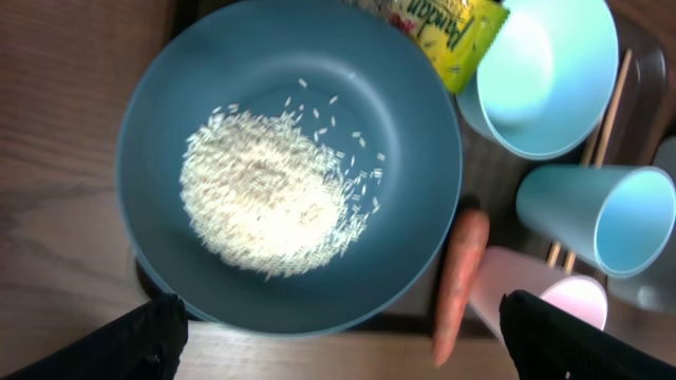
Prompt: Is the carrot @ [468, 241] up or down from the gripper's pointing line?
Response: down

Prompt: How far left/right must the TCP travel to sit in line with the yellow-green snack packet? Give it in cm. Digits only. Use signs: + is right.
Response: +7.0

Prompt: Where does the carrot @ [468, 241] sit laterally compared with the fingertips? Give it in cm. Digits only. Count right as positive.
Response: +10.1

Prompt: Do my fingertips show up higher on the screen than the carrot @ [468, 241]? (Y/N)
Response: N

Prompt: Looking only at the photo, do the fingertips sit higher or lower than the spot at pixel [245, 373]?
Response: higher

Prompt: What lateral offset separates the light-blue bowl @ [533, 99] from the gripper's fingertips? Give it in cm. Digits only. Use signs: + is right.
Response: +16.1

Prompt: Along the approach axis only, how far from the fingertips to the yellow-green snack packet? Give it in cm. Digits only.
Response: 15.9

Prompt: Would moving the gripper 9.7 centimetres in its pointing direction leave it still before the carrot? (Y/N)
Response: Y

